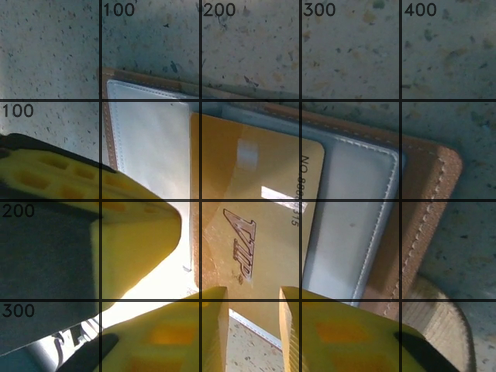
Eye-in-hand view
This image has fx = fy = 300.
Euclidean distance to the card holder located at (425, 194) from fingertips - 0.057 m.
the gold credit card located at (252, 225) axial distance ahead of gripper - 0.028 m.
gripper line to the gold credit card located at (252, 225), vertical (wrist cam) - 0.010 m up.
